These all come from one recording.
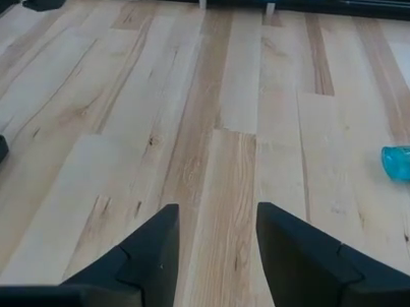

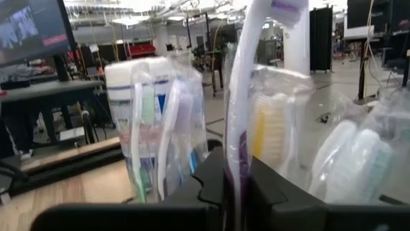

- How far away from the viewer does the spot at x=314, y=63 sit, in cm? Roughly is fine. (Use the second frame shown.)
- ~585cm
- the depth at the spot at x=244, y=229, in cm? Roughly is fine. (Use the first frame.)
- ~26cm
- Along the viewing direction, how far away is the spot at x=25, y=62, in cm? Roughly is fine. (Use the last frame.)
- ~92cm
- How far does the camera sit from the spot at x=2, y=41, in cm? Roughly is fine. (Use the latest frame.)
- ~96cm
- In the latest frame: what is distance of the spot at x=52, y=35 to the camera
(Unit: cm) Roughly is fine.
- ~76cm
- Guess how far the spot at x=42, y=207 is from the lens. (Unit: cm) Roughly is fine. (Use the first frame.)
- ~27cm
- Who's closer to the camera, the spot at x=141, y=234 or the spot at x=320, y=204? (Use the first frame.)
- the spot at x=141, y=234
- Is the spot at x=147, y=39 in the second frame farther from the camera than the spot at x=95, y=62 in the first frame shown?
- yep
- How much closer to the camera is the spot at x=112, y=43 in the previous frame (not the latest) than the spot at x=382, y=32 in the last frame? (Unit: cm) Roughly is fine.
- 233cm
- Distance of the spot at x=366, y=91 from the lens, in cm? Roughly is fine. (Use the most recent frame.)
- ~362cm
